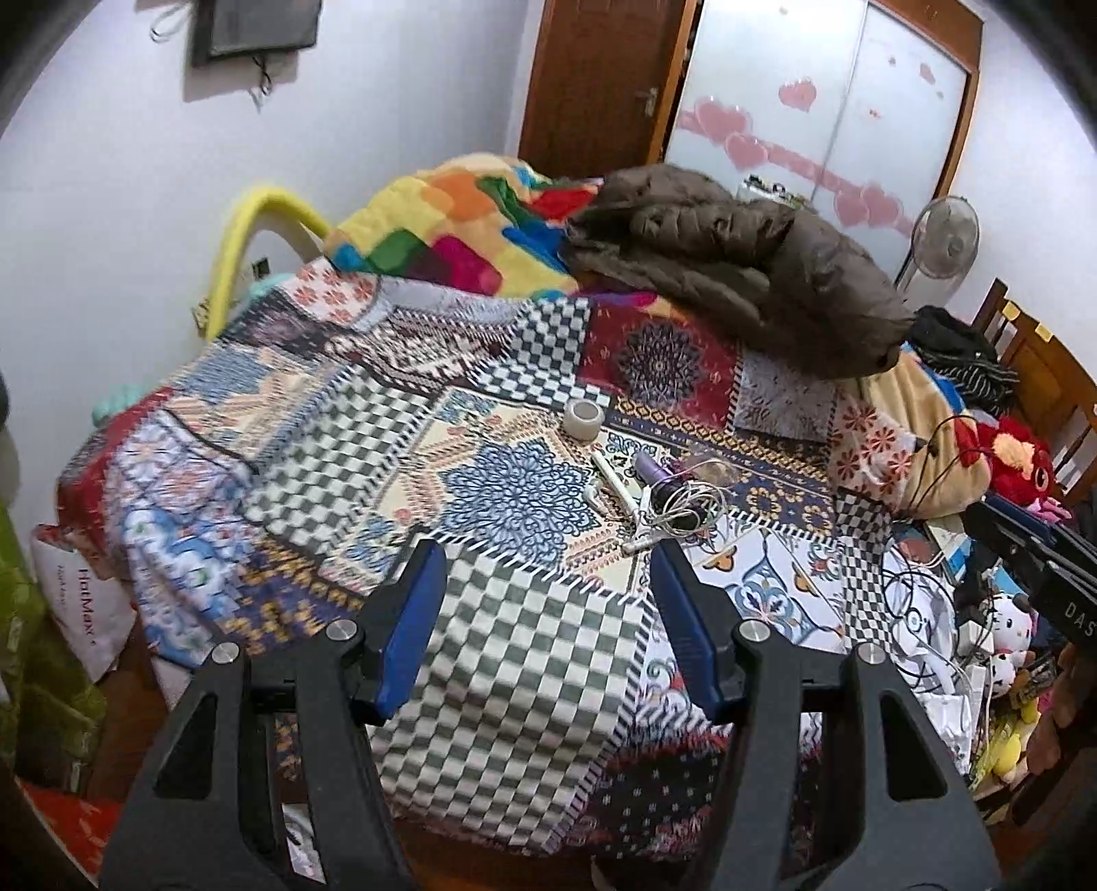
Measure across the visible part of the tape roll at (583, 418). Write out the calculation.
True size ≈ 4.3 cm
Edges: (574, 440), (589, 400)
Apparent size = √((589 − 574)² + (440 − 400)²) = 43 px
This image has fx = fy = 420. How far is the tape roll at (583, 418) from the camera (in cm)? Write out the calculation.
Distance from the camera = focal length × true size ÷ apparent size = 420 × 4.3 ÷ 43 = 42.0 cm
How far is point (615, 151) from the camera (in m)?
2.185
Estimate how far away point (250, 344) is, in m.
0.444
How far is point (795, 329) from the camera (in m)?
0.444
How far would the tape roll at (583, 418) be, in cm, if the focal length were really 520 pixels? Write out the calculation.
Distance from the camera = focal length × true size ÷ apparent size = 520 × 4.3 ÷ 43 = 52.0 cm
